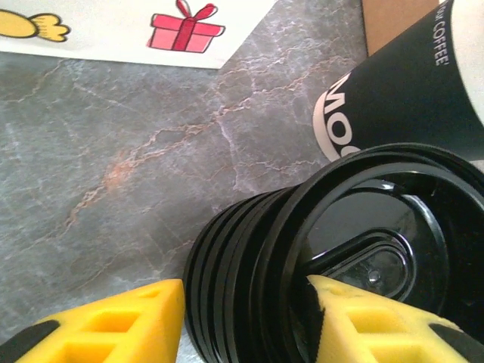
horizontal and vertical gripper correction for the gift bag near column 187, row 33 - 26 mm left, 74 mm up
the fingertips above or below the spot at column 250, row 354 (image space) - above
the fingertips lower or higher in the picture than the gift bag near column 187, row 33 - lower
